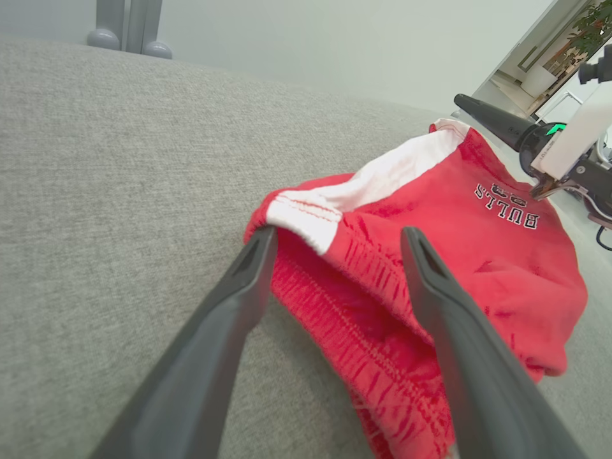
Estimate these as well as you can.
estimated depth of the point at column 291, row 46	57 centimeters.
spatial distance the point at column 116, row 41 to the point at column 120, row 126	40 centimeters.
nearer the camera, the point at column 185, row 46 or the point at column 565, row 158	The point at column 565, row 158.
the point at column 116, row 41 depth estimate	45 centimeters.
